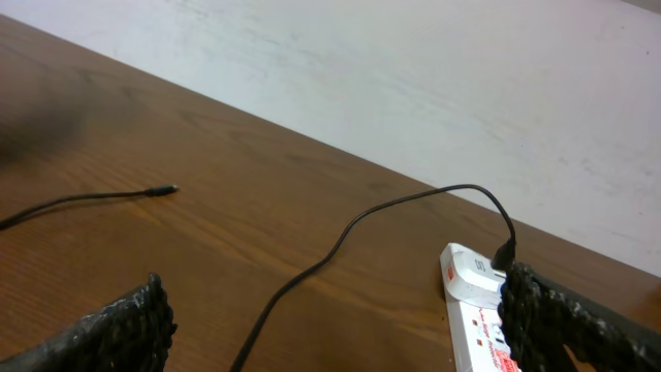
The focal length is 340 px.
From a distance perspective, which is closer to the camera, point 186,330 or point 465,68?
point 186,330

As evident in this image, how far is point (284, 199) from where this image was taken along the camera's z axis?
438mm

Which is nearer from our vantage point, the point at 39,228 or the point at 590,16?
the point at 39,228

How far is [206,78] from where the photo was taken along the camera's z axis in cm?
62.3

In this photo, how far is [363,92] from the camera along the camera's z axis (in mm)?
575

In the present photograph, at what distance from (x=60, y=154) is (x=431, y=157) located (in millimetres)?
539

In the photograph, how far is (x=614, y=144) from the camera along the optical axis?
52.8cm

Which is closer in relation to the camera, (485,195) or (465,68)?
(465,68)

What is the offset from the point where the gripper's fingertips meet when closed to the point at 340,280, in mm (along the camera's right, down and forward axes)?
(13, 64, 249)

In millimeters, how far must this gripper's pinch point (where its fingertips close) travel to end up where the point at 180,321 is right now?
209

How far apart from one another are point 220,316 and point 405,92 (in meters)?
0.45

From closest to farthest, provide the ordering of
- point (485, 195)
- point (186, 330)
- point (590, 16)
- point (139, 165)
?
1. point (186, 330)
2. point (139, 165)
3. point (590, 16)
4. point (485, 195)

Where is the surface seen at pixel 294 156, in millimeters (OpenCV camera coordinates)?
(-53, -46, 550)

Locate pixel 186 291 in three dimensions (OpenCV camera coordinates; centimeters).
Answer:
(-11.8, 9.0, 28.0)

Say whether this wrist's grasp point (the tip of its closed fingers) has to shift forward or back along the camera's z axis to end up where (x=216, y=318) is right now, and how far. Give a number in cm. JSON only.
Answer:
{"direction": "forward", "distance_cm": 17.2}

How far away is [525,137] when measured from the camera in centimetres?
55.3

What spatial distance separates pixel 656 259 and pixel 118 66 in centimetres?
105.3

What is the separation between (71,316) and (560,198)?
0.69m

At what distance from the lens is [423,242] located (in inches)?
17.78

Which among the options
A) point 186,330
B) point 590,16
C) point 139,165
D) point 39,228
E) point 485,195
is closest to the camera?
point 186,330

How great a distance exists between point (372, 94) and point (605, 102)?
1.170 feet

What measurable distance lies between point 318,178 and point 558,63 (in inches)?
15.76

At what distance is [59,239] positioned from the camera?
0.28 metres

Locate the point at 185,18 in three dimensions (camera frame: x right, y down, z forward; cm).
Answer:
(-24.9, -29.2, 58.4)

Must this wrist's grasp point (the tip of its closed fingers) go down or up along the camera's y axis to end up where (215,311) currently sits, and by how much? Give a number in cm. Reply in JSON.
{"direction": "down", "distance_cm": 6.9}

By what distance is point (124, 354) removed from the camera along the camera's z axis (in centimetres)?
7.4

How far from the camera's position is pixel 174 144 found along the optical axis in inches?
18.41
